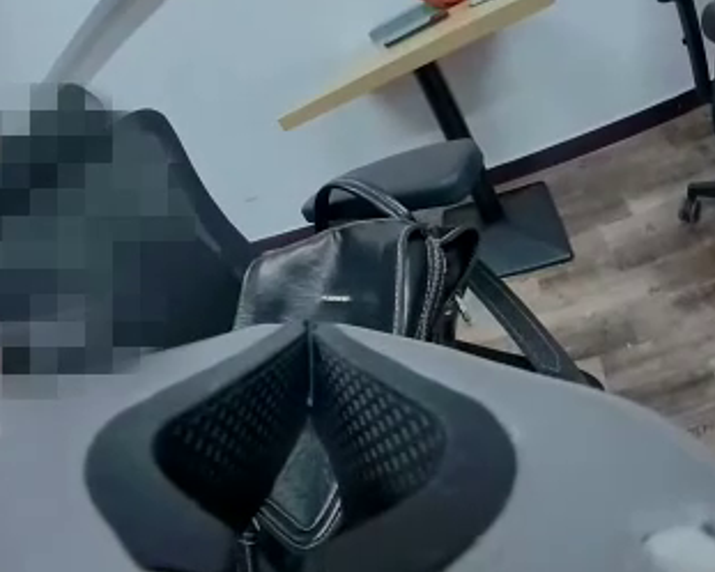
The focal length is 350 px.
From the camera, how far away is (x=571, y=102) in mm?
993

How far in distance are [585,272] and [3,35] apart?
2.852 meters

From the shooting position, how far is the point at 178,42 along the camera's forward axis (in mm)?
1047

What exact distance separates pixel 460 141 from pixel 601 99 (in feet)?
3.678

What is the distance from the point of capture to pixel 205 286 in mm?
552

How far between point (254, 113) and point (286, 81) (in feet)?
0.708

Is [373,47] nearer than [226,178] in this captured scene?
Yes

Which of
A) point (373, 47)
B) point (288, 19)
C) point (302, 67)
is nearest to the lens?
point (373, 47)

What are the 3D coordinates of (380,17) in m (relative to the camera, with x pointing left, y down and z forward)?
(-0.099, -0.841, 0.886)

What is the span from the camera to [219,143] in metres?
1.387

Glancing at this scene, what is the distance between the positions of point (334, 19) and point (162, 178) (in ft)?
2.740

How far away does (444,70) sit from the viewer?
0.990m

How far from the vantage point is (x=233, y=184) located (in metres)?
1.558

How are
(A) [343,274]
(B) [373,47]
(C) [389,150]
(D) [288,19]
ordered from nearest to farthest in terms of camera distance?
(A) [343,274] → (B) [373,47] → (D) [288,19] → (C) [389,150]

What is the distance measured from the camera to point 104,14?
37.23 inches

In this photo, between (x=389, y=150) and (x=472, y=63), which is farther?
(x=389, y=150)

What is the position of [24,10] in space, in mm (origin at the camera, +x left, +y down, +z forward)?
(1675, -1208, 871)

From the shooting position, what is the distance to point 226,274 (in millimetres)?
567

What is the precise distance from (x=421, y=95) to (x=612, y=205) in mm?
712

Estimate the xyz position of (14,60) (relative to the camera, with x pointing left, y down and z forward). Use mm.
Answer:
(1934, -1079, 1100)

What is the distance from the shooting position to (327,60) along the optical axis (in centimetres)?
102.8

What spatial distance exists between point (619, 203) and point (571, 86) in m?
0.419
